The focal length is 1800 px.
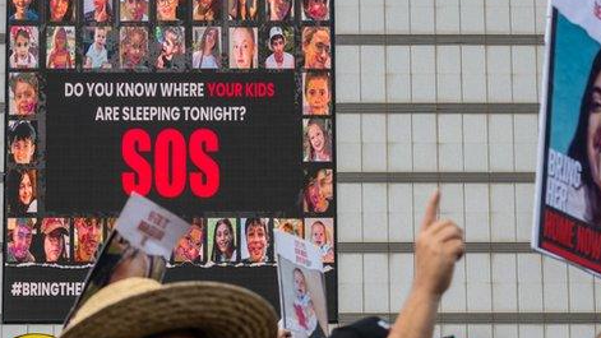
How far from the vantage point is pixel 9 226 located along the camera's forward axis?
141 feet

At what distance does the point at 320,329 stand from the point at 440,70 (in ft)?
124

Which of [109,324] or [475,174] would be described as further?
[475,174]

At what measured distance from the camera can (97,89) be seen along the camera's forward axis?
4304 cm

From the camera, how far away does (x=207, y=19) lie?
146 ft

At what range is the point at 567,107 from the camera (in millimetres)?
6339

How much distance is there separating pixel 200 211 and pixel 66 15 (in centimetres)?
654

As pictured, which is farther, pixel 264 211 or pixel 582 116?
pixel 264 211

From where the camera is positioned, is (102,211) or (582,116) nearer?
(582,116)

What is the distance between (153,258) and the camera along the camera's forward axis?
4915mm

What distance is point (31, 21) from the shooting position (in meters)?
44.9

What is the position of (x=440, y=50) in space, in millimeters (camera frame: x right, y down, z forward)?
(3602, -3046, 46489)

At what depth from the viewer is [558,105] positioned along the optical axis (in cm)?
627

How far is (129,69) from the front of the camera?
4341cm

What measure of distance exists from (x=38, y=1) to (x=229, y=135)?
6576 mm

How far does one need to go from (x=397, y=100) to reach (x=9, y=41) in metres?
9.91

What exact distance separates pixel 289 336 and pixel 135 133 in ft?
115

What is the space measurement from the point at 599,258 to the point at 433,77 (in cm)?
4014

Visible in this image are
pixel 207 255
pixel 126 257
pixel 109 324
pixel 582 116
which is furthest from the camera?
pixel 207 255

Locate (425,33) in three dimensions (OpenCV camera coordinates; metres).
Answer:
(3.22, -3.48, 46.61)

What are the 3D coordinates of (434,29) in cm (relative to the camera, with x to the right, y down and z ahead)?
(345, -358, 4663)

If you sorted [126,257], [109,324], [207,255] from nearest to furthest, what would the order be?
[109,324] < [126,257] < [207,255]

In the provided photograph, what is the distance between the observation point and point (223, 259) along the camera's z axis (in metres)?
41.9
